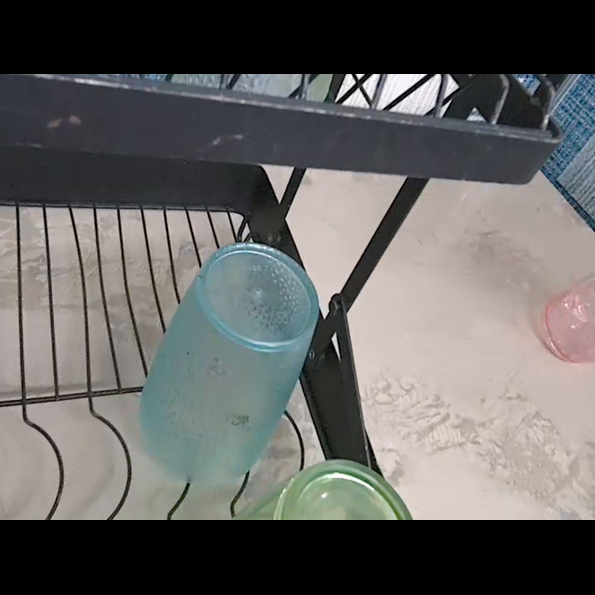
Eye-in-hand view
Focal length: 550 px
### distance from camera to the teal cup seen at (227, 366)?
Approx. 0.243 metres

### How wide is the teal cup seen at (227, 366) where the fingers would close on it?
Approx. 0.067 metres

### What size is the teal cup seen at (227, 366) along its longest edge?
Approx. 0.132 metres

